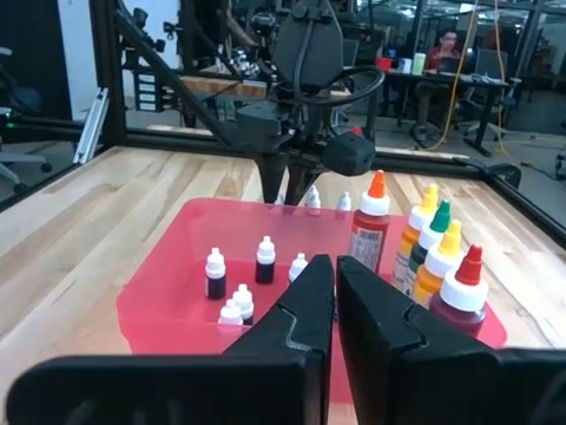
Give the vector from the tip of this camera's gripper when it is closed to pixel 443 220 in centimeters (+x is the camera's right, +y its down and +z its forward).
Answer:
(10.9, -1.3, 18.7)

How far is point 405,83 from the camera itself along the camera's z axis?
3590mm

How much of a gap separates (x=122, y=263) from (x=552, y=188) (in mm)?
3828

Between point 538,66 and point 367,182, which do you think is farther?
point 538,66

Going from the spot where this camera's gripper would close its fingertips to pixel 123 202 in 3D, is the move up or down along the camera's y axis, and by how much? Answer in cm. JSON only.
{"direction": "up", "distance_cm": 3.2}

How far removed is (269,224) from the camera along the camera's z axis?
40.1 centimetres

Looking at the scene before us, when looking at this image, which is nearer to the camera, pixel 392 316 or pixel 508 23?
pixel 392 316

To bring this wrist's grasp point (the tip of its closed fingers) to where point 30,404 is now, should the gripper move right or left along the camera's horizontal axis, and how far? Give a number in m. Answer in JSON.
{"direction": "left", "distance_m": 0.041}

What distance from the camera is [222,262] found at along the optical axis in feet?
1.138

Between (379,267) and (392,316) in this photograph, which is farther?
(379,267)

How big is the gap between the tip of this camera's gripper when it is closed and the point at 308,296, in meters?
0.031

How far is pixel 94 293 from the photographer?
35.8 cm

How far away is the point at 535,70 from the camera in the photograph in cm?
362.7

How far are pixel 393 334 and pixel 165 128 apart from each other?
84.8 cm

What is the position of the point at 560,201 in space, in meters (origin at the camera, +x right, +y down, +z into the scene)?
(2.254, -0.091, 2.983)

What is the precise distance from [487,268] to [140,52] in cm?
68.2

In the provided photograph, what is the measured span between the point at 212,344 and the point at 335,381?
0.092 m

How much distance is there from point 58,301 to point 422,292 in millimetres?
304

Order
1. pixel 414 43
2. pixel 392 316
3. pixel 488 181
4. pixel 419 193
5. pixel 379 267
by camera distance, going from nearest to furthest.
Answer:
pixel 392 316 < pixel 379 267 < pixel 419 193 < pixel 488 181 < pixel 414 43

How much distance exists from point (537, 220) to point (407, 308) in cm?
61.9

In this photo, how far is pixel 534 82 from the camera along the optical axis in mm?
3672

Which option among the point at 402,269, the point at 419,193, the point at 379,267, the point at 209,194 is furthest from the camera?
the point at 419,193

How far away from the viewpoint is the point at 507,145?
13.012ft

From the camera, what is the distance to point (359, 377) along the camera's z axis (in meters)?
0.079

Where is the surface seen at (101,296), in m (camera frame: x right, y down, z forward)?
(-0.161, 0.075, 0.353)

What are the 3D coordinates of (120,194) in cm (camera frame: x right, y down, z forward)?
(-22.8, -2.6, 56.0)

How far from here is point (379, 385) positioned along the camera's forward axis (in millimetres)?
67
